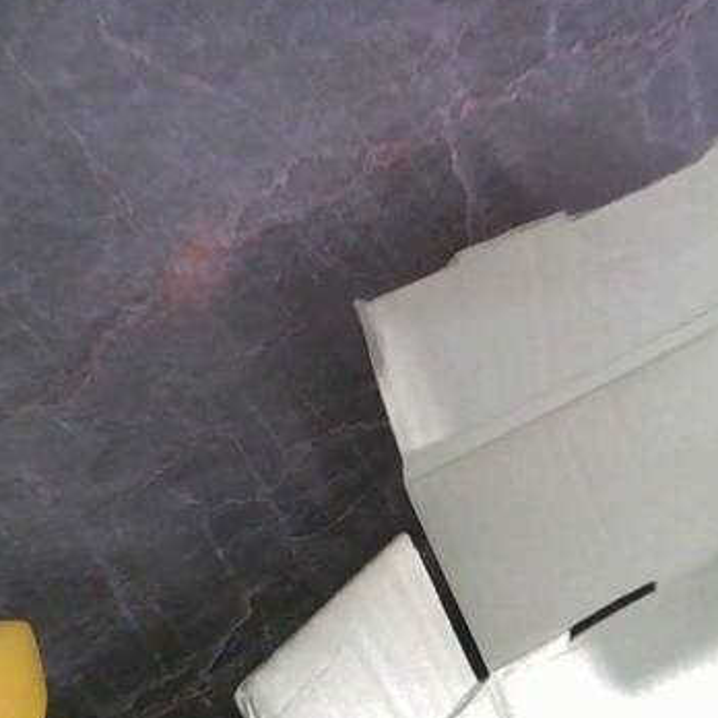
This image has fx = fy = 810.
Q: Fingertips: closer than 5in to the paper box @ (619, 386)? Reply YES or NO.
A: YES
